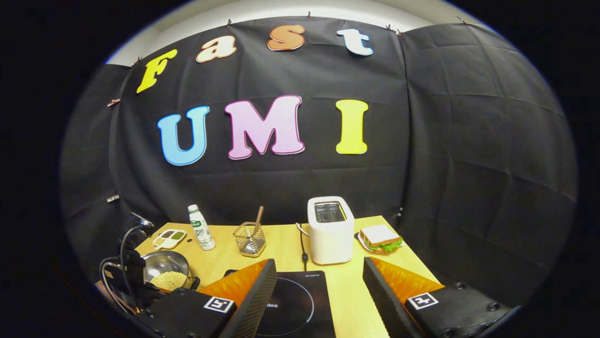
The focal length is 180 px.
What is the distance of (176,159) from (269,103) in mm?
562

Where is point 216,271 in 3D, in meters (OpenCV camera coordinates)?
(-0.278, 0.358, 0.423)

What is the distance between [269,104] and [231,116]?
191 mm

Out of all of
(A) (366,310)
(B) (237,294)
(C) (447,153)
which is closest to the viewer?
(B) (237,294)

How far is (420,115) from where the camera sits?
765mm

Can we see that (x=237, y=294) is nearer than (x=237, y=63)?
Yes

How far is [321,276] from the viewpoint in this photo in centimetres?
34.0

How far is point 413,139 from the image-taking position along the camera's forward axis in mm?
817

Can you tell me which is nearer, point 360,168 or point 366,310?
point 366,310

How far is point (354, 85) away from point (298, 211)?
2.637 feet

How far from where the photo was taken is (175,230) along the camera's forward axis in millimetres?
646

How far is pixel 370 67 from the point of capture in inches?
31.66

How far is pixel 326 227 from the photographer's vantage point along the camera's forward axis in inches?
16.07

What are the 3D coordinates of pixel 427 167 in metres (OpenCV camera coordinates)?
(0.654, -0.025, 0.735)

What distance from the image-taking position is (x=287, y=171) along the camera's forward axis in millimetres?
833

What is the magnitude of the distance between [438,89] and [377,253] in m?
0.96

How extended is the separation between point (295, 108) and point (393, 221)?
36.19 inches

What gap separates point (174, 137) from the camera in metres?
0.72

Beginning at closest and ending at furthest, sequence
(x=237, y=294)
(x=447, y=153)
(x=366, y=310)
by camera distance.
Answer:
(x=237, y=294)
(x=366, y=310)
(x=447, y=153)

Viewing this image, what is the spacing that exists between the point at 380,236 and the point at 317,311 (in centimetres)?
33.3

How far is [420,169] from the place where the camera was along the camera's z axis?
781 millimetres

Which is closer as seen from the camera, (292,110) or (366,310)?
(366,310)

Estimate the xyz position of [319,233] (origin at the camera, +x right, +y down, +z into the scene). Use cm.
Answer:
(4.7, 18.2, 41.1)
